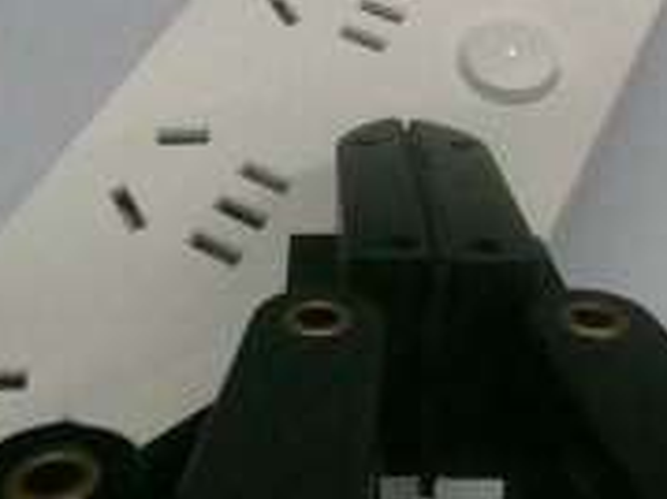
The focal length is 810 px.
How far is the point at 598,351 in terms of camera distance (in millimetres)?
70

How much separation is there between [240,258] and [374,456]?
56mm

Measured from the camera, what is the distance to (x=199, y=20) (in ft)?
0.439

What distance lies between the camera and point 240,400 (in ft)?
0.215

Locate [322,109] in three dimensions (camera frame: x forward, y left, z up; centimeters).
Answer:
(12.4, 0.2, 2.2)

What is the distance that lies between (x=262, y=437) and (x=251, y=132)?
69 millimetres

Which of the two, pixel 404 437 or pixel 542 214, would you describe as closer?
pixel 404 437

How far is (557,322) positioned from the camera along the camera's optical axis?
0.074 meters

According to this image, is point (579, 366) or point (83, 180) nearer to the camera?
point (579, 366)

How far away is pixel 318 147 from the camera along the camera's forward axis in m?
0.121

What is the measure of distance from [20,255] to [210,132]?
0.107ft

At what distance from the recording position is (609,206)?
0.150 m

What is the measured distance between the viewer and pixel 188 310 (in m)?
0.109

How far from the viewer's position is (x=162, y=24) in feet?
0.572

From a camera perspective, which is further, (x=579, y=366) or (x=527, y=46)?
(x=527, y=46)

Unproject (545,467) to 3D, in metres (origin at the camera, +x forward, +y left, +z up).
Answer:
(0.073, -0.019, -0.020)

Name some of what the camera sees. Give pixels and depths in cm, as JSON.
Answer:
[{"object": "power strip", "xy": [303, 124], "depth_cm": 12.3}]

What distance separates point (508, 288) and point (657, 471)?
25mm
